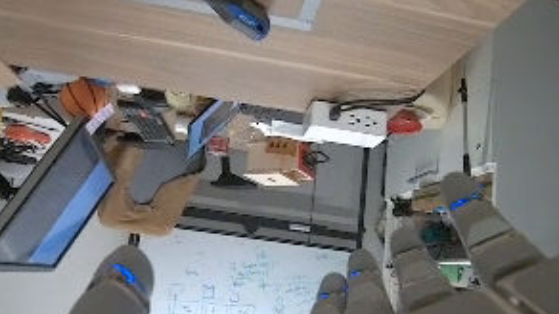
Q: does the surface at [27, 136] exceed 0.74 m in distance from the camera
Answer yes or no.
A: Yes
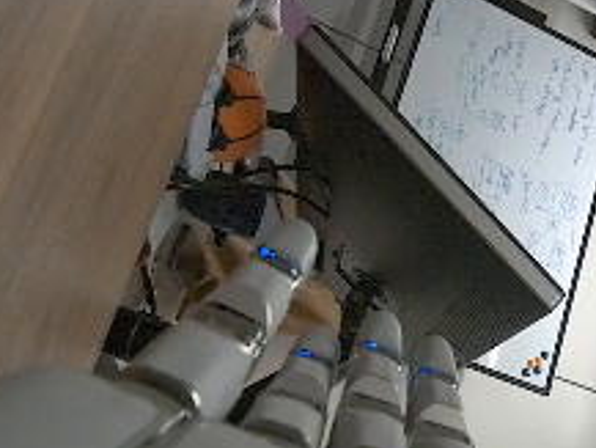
Q: does the surface at [564, 138] exceed 0.9 m in distance from the camera
Answer yes or no.
A: Yes
